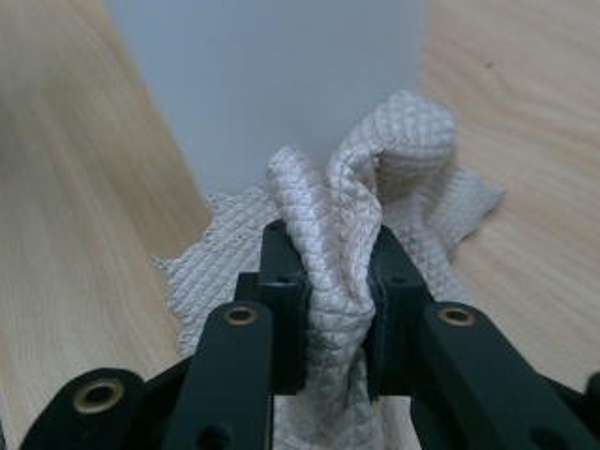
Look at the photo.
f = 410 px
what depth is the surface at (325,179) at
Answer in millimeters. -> 96 millimeters, roughly.
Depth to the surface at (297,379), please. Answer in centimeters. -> Its depth is about 8.0 centimeters.
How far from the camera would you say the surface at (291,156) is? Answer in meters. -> Roughly 0.094 meters from the viewpoint.
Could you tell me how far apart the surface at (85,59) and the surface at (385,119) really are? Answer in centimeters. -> About 25.5 centimeters apart.
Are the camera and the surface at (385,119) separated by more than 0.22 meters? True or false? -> false
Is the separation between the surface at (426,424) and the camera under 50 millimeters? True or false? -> false
